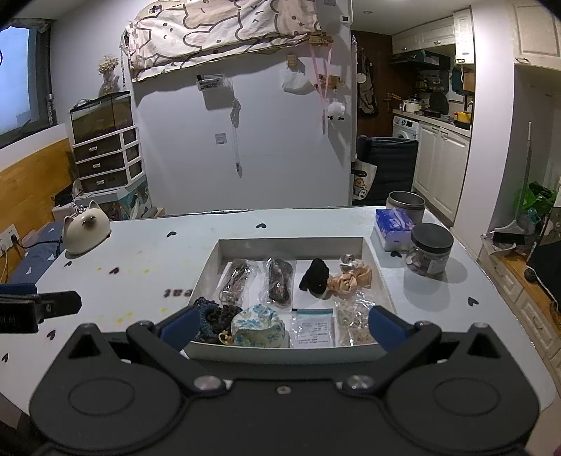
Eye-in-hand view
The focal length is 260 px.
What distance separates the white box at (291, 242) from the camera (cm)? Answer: The distance between the lens and the white box at (291, 242) is 55.6 centimeters.
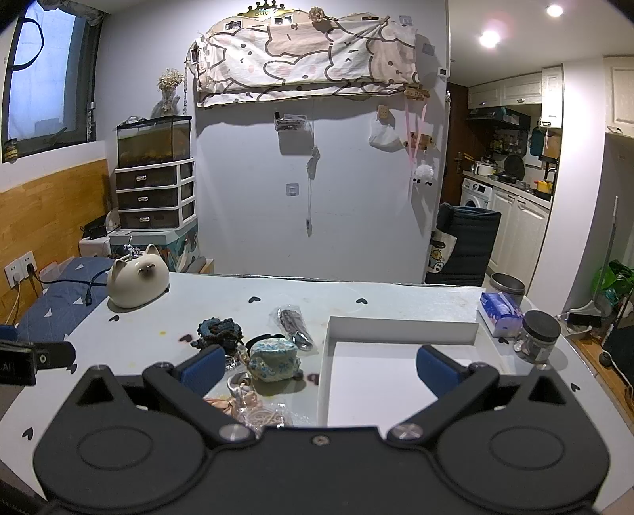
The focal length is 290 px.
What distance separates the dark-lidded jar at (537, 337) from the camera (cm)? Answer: The distance between the lens and the dark-lidded jar at (537, 337) is 47.3 centimeters.
